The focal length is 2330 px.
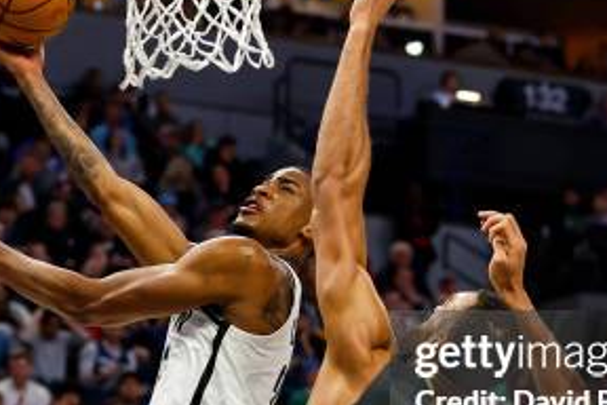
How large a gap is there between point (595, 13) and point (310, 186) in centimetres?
2139

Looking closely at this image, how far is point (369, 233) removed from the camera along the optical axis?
20.6 metres

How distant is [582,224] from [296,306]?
14482 millimetres

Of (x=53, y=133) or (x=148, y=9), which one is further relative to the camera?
(x=148, y=9)

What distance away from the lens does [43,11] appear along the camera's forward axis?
6275mm

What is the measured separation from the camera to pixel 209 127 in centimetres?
2078

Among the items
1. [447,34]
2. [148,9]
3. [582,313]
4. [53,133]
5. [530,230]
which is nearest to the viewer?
[53,133]

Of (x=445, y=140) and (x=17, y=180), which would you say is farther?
(x=445, y=140)

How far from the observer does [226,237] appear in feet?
19.1

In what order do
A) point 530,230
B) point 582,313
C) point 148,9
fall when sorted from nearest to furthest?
point 148,9 → point 582,313 → point 530,230

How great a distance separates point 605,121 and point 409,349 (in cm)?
1587

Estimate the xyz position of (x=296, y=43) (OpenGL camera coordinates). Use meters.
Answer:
(-0.07, 1.46, -21.43)

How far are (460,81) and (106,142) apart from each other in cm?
538

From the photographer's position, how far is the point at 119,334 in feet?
52.7

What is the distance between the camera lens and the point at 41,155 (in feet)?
57.2

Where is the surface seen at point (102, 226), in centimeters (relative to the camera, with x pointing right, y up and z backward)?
(-144, -17, -1670)

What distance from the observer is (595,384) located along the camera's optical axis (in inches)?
360

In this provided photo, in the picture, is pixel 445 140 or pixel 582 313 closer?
pixel 582 313

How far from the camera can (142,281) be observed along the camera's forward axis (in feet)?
18.7

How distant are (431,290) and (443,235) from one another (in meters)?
0.93

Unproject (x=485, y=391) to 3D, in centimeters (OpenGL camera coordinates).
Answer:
(56, -58, -718)

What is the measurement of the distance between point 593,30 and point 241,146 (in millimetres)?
7976

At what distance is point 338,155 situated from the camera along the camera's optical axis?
19.5ft
